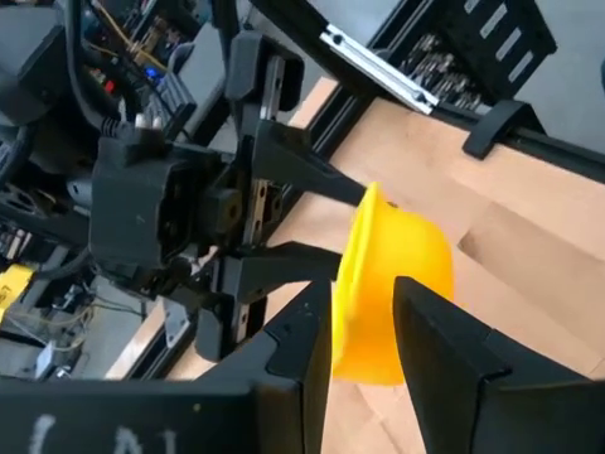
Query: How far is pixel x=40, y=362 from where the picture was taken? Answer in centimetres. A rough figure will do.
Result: 395
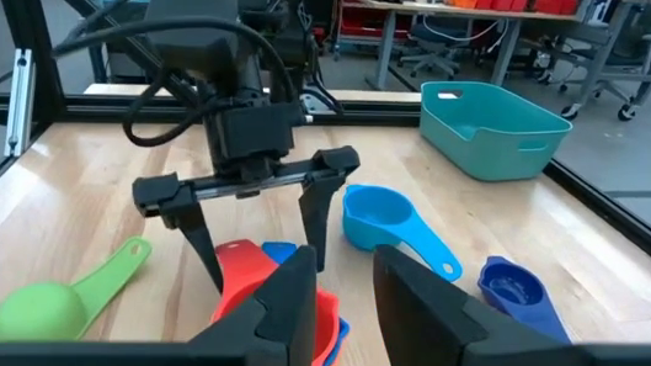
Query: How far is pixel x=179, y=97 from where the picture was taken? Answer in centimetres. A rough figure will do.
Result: 59
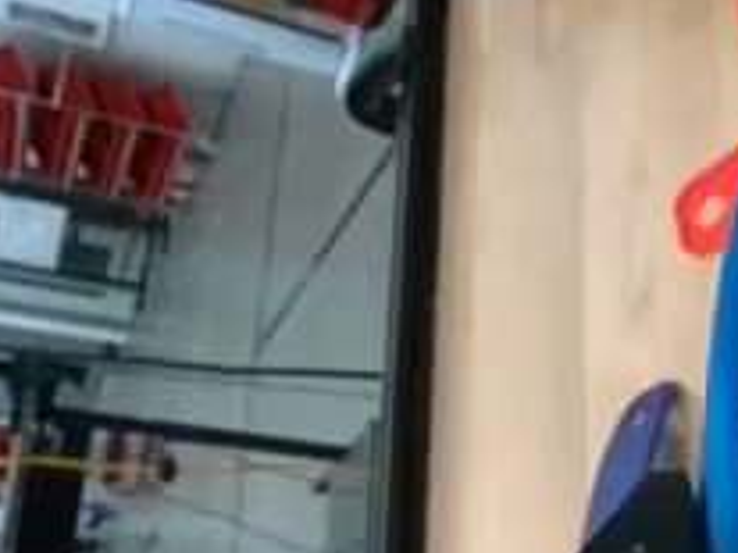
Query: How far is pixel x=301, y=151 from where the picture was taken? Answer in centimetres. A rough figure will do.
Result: 479
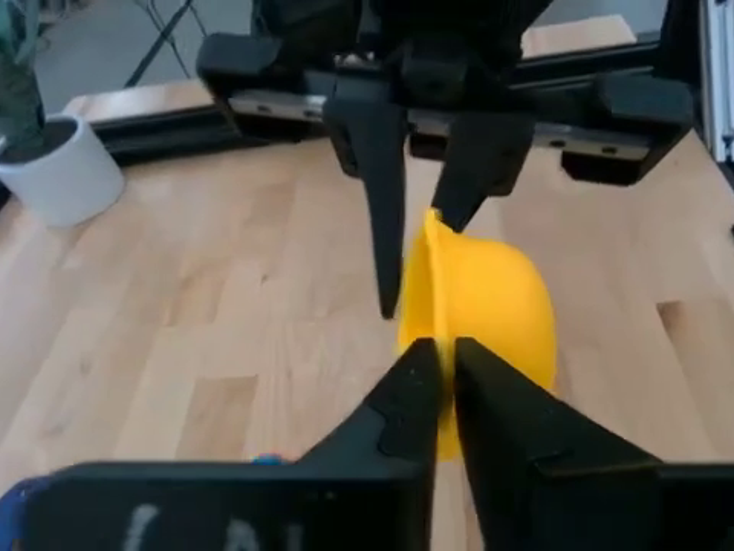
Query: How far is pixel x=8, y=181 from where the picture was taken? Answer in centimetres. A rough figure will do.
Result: 49
